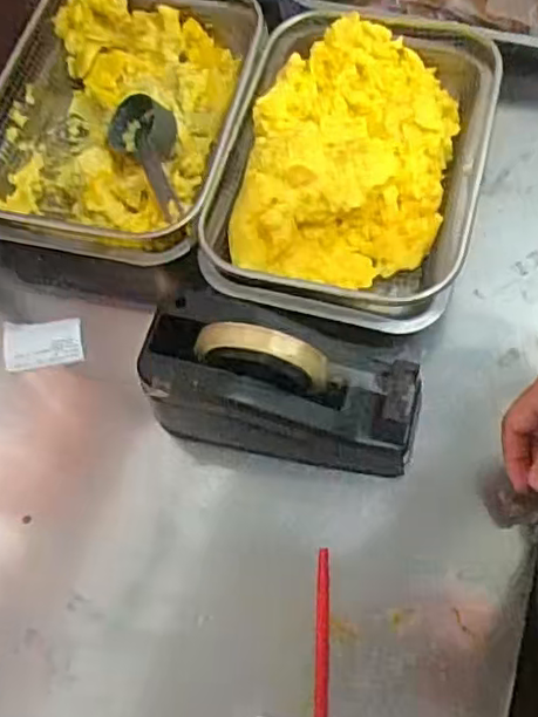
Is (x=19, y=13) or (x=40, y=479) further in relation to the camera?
(x=40, y=479)

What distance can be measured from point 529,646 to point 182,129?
49.9 cm

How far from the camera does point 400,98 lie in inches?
24.92

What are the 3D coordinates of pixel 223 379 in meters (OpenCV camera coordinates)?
(-0.030, 0.013, 0.506)

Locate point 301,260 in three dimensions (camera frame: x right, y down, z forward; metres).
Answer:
(0.027, -0.080, 0.603)

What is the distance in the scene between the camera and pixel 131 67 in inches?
28.04

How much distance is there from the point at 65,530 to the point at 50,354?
62.8 centimetres

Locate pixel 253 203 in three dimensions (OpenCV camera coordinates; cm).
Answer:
(-1.2, -12.4, 59.0)

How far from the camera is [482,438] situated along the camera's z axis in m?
0.58

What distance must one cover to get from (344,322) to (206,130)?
0.758 ft

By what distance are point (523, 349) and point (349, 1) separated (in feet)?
1.23

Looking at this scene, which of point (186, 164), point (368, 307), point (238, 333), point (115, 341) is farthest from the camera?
point (115, 341)

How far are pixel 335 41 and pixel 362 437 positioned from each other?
0.36 metres

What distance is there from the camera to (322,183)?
0.59 m

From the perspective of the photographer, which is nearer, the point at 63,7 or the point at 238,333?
the point at 238,333

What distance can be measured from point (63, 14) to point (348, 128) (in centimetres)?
29.7

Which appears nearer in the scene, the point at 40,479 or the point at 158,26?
the point at 158,26

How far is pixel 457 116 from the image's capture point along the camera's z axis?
2.128 feet

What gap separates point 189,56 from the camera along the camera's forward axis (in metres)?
0.72

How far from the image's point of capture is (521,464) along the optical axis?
1.619 ft

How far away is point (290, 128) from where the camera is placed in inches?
24.72

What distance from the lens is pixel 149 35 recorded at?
2.335 ft

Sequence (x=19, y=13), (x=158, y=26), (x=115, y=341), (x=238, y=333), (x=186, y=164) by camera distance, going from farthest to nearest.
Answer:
(x=115, y=341), (x=19, y=13), (x=158, y=26), (x=186, y=164), (x=238, y=333)
